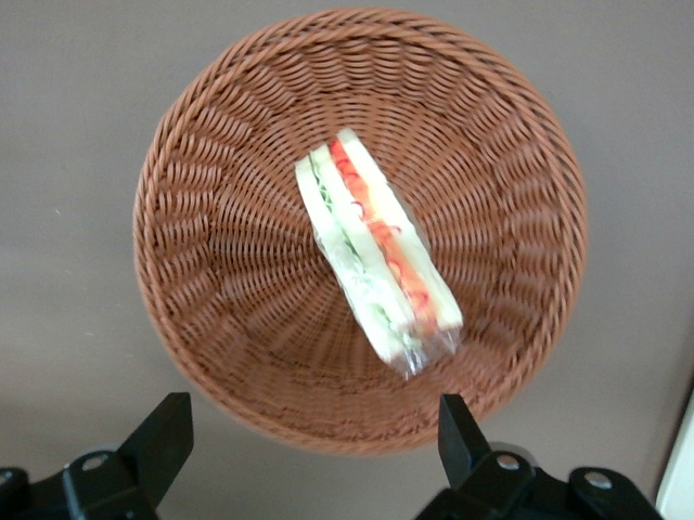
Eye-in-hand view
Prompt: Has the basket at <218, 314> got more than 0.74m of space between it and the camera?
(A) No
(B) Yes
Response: A

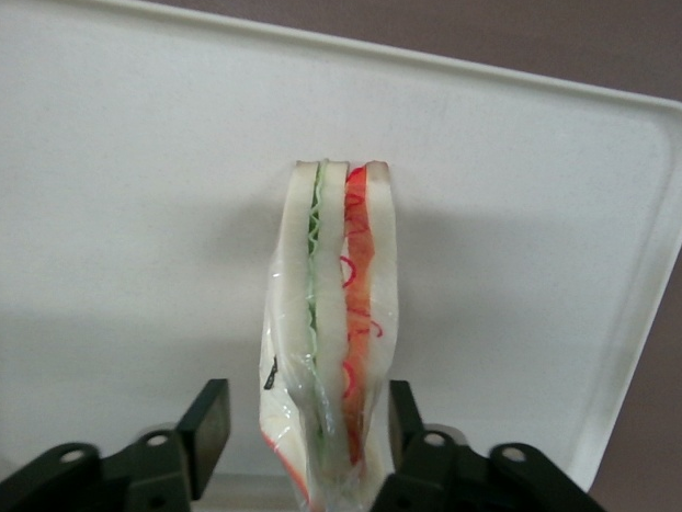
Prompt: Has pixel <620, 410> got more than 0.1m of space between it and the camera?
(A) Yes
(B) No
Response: A

